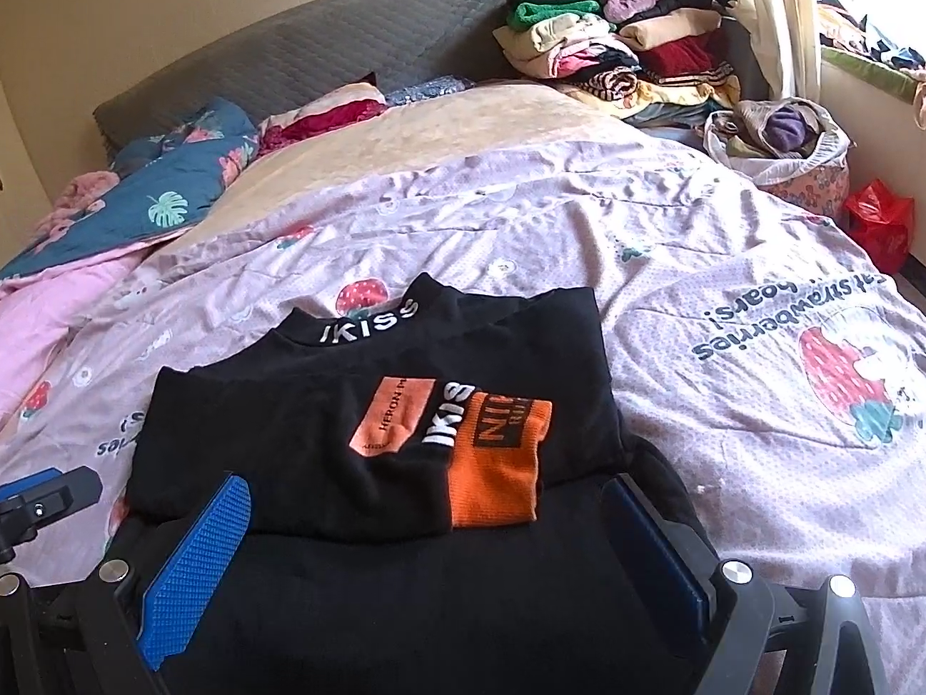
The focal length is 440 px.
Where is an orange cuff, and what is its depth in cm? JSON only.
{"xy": [500, 473], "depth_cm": 24.3}
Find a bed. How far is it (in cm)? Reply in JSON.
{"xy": [749, 261], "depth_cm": 32.6}
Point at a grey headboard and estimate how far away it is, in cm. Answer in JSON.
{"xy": [356, 31], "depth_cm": 155.7}
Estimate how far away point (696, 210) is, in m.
0.423
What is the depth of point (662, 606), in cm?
7.0
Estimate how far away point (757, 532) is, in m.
0.169
